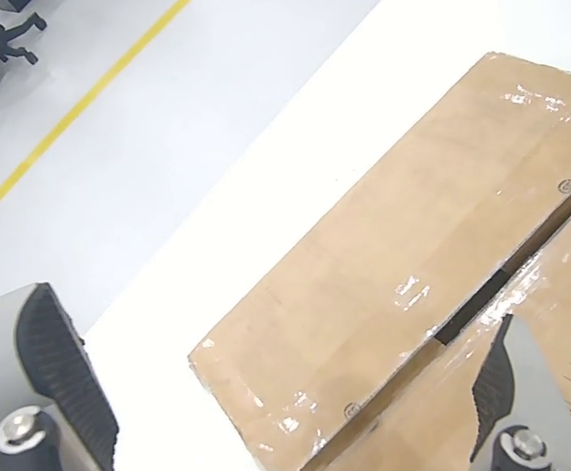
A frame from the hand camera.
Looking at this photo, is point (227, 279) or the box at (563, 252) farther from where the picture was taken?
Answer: Point (227, 279).
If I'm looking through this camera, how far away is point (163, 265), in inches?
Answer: 22.0 inches.
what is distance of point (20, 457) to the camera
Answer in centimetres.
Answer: 6.5 centimetres.
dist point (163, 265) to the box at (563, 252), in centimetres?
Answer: 45.1 centimetres.
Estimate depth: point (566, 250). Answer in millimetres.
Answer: 229 millimetres.
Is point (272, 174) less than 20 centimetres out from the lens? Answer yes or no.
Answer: No.
